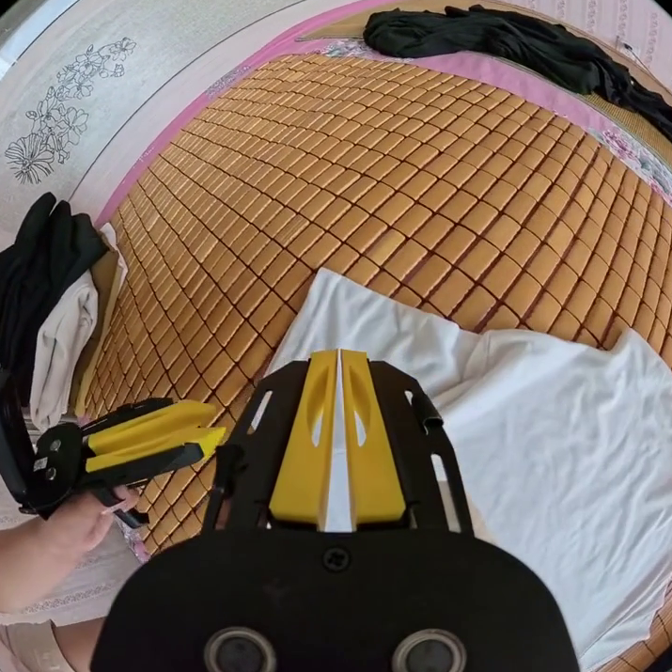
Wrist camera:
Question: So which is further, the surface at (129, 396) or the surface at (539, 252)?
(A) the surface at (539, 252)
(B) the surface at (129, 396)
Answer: (B)

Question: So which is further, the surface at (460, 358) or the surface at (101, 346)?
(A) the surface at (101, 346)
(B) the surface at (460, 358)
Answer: (A)

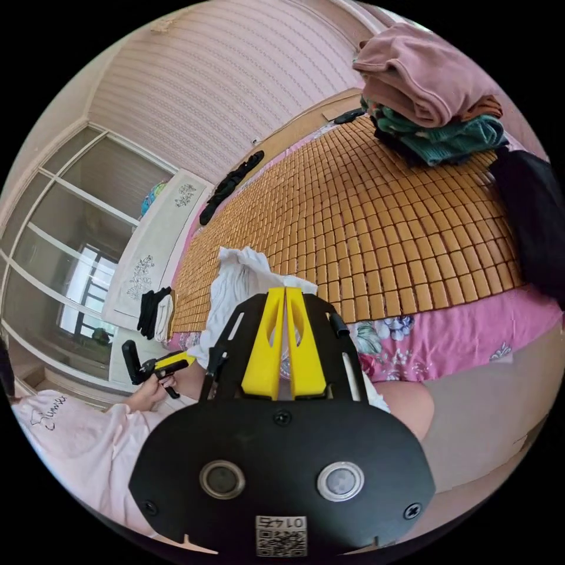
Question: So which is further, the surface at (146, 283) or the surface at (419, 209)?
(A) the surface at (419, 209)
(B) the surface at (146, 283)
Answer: (B)

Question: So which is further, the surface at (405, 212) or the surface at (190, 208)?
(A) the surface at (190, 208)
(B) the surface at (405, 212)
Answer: (A)

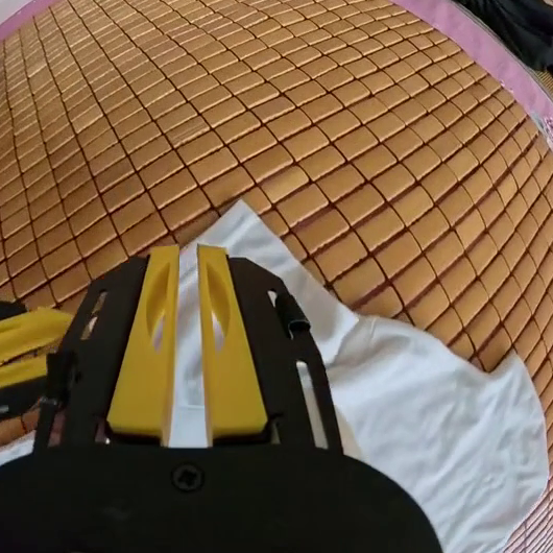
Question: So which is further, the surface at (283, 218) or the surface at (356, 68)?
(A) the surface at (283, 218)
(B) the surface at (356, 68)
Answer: (B)

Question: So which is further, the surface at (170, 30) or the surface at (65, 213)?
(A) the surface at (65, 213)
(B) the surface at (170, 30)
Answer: (B)

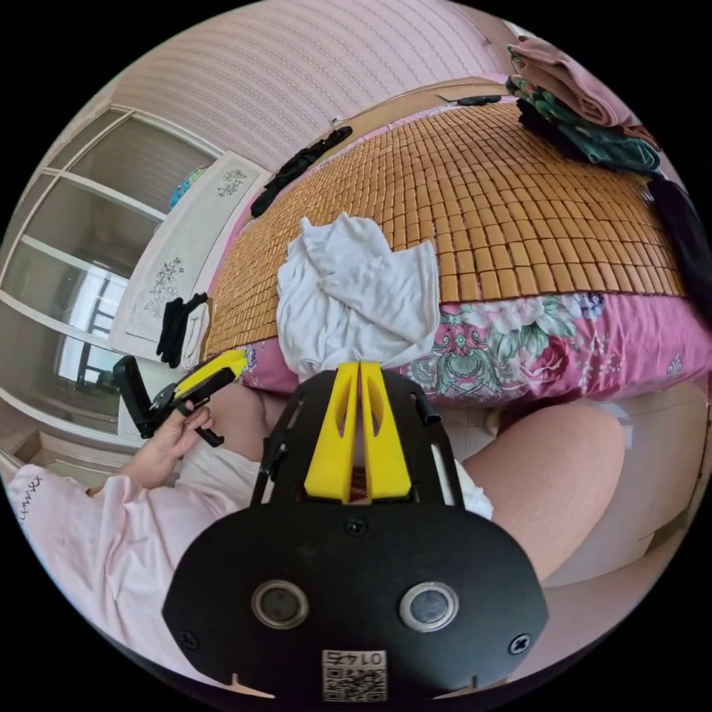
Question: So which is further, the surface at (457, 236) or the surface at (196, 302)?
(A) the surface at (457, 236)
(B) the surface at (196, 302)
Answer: (B)

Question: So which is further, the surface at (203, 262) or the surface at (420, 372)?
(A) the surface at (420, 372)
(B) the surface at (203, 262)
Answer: (B)

